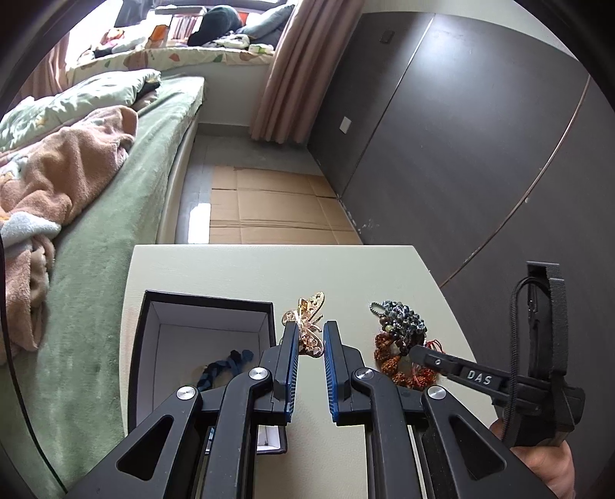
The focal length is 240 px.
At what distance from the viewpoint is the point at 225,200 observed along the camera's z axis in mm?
993

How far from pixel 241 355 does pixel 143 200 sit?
28.5 cm

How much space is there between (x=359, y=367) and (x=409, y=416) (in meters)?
0.03

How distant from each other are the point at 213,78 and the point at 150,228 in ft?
4.45

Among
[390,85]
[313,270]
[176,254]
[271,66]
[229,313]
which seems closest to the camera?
[229,313]

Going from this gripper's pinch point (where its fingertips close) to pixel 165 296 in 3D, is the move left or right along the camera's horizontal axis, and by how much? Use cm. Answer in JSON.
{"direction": "left", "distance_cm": 10.9}

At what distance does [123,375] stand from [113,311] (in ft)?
0.23

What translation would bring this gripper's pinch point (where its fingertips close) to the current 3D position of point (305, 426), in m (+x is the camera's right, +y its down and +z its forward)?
(-0.003, 0.107, 0.046)

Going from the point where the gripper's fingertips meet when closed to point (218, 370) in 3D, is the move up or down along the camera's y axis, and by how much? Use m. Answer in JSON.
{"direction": "down", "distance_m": 0.053}

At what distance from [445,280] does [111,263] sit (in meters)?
0.83

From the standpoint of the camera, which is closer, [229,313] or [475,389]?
[475,389]

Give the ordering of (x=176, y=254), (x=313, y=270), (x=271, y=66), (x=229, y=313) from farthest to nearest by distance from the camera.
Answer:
(x=271, y=66) > (x=313, y=270) > (x=176, y=254) > (x=229, y=313)

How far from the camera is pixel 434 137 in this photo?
26.22 inches

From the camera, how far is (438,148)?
662 millimetres

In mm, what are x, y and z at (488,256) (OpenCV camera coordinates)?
(513, -29, 537)

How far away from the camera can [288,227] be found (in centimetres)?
100.2

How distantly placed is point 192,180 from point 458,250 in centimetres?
117.1

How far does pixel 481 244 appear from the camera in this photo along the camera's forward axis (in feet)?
1.83

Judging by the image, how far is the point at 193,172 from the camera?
1.06 metres

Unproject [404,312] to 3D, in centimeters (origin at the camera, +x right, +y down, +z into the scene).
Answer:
(11.5, 5.4, 26.5)

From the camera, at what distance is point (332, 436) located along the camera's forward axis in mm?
176

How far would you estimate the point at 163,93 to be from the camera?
0.60 m

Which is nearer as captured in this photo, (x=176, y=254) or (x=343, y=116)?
(x=176, y=254)

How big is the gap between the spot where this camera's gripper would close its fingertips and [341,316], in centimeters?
14.1

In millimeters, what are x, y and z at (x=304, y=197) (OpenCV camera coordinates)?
(-24, -360, 1190)

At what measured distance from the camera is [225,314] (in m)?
0.18
